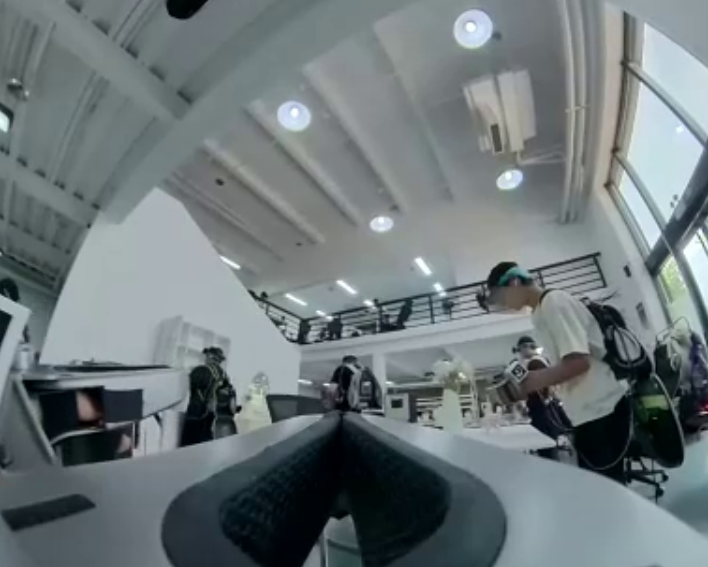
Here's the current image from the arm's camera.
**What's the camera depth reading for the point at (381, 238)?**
Looks like 26 ft.

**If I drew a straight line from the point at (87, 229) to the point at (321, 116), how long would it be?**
I'd say 15 ft.

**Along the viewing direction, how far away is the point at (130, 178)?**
I'd say 6 ft.

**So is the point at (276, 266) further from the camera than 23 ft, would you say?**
Yes

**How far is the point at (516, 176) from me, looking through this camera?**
Approximately 16 ft.

